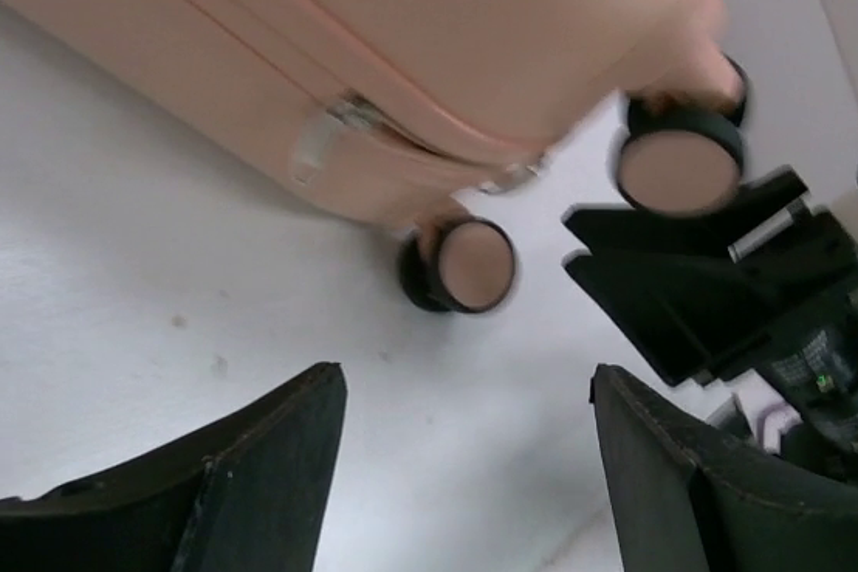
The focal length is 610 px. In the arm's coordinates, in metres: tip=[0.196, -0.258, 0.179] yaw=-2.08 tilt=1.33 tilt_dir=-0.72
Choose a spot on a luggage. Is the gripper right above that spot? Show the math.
Luggage: at (392, 72)
Going straight down, the gripper lands at: (228, 452)
Error right in the picture ≈ -0.008 m (measured in the arm's xy plane; from this camera angle, the point appears right of the landing spot)
Error up in the picture ≈ 0.115 m
Picture right, in the arm's axes = (cos(yaw), sin(yaw)) = (cos(-2.08), sin(-2.08)) = (-0.487, -0.873)
Picture up, in the arm's axes = (-sin(yaw), cos(yaw)) = (0.873, -0.487)
Move = error right × picture right + error up × picture up = -0.008 × (-0.487, -0.873) + 0.115 × (0.873, -0.487) = (0.104, -0.049) m
Goal = tip + move = (0.196, -0.258) + (0.104, -0.049) = (0.300, -0.307) m
Distance to move = √(0.104² + (-0.049)²) = 0.115 m
Lined up (within 0.02 m)? 0.115 ≥ 0.02, so no
